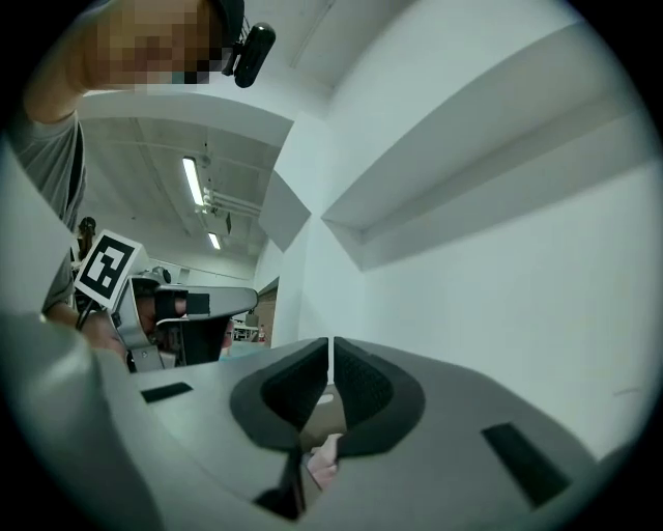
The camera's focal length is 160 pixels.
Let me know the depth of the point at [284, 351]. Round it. approx. 9 centimeters
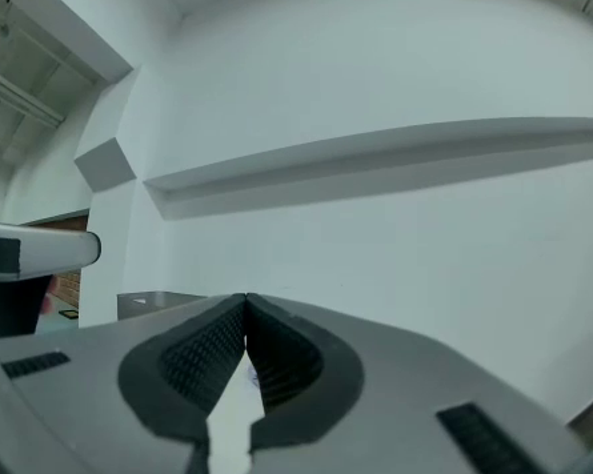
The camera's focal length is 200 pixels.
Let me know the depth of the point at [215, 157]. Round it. approx. 63 centimeters
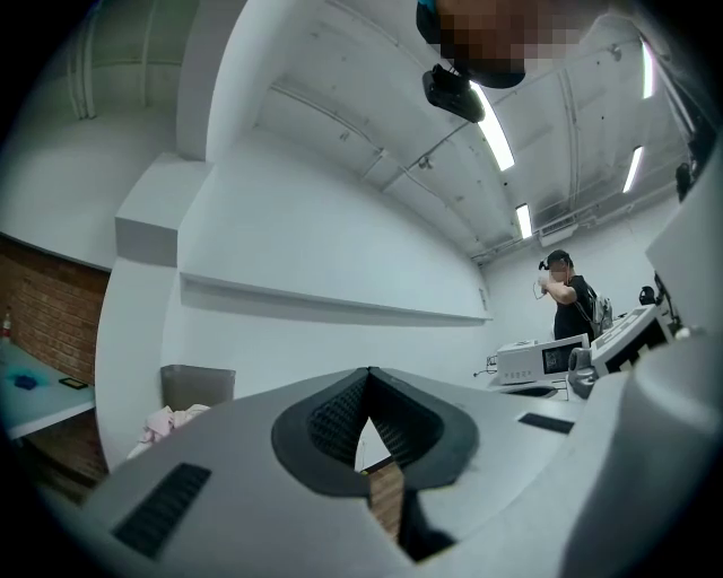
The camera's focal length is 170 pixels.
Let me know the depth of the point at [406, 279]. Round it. approx. 180 centimeters
